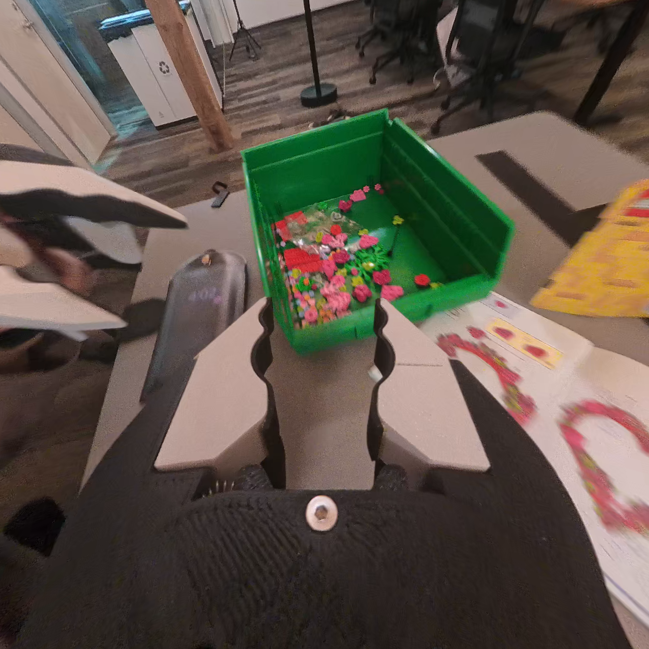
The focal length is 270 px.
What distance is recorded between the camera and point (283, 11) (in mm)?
4763

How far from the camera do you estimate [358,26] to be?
4.007m

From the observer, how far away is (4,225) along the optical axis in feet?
0.498

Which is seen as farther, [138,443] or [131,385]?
[131,385]

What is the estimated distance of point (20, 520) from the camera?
36.2cm

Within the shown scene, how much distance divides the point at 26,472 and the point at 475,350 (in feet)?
5.418

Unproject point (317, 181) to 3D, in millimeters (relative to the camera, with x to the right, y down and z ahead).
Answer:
(-10, -222, 424)

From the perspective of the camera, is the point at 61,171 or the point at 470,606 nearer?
the point at 470,606

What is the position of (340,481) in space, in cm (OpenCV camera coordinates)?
(1.4, 13.3, 23.0)

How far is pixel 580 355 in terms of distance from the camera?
0.834 feet

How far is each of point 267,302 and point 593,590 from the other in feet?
0.397

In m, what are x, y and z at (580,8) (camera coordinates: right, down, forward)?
(2.518, -3.099, 2.675)

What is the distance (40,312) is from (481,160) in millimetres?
570

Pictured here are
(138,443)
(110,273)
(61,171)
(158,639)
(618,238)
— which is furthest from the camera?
(110,273)

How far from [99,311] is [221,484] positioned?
0.312ft

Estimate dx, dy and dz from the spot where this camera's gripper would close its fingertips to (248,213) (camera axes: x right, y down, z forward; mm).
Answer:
(-131, -178, 316)

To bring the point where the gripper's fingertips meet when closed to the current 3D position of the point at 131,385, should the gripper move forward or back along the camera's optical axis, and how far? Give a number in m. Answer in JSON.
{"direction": "forward", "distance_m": 0.159}

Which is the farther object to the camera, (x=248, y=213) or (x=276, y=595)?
(x=248, y=213)

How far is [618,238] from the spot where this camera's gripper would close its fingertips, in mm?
236

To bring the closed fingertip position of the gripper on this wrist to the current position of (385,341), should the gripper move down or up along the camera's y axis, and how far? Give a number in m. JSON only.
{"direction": "down", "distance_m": 0.020}

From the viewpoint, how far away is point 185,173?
235.9 cm

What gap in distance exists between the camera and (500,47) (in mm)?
1619

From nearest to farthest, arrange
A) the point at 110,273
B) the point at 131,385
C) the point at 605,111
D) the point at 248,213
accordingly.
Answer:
the point at 131,385, the point at 248,213, the point at 110,273, the point at 605,111

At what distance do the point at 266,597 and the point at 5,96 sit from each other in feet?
10.728

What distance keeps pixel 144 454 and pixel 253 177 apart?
1.369 feet

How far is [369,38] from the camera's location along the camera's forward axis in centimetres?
336.2

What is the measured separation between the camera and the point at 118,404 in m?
0.302
